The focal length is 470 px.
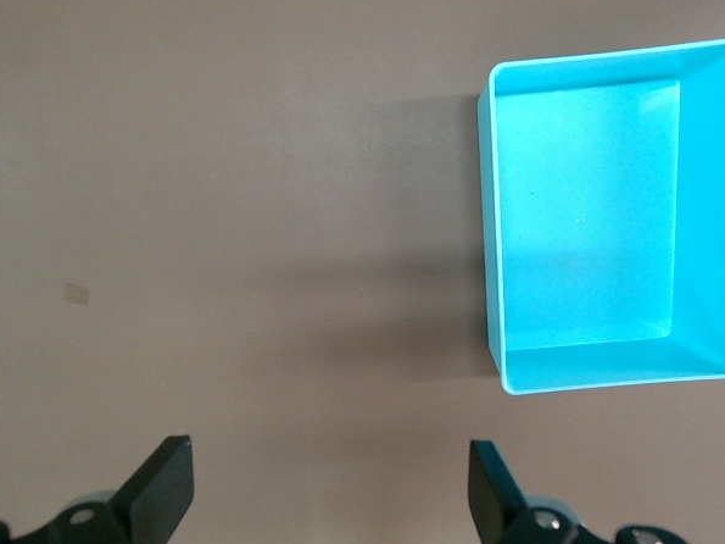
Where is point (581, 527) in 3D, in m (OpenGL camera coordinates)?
(0.051, -0.060, -0.107)

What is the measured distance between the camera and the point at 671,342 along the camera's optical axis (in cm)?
54.9

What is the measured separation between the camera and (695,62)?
46.4 centimetres

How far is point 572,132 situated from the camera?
1.726 feet

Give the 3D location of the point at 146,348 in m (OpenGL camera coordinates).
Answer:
(-0.268, -0.095, -0.584)

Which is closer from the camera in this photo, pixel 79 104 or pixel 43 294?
pixel 79 104

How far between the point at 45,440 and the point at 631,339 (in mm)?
755

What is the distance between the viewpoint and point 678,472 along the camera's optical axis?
591 mm

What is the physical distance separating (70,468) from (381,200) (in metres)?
0.538

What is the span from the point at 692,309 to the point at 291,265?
0.459 meters

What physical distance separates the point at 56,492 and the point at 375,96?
0.654 metres

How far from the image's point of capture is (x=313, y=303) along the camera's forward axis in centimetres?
56.8

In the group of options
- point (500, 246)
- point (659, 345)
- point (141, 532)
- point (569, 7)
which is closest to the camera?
point (141, 532)

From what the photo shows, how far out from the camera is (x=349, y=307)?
1.861ft

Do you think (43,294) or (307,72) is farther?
(43,294)

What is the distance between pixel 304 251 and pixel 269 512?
0.352 m

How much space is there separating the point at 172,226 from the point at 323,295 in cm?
19.6

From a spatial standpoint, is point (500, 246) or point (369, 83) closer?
point (500, 246)

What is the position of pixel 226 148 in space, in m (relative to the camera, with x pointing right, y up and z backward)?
(-0.156, 0.141, -0.540)

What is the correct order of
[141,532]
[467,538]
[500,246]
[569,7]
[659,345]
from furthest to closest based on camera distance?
[467,538], [659,345], [569,7], [500,246], [141,532]

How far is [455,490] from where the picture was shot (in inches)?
23.79

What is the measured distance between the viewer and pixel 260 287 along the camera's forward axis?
0.566 meters

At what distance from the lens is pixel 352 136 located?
534 millimetres
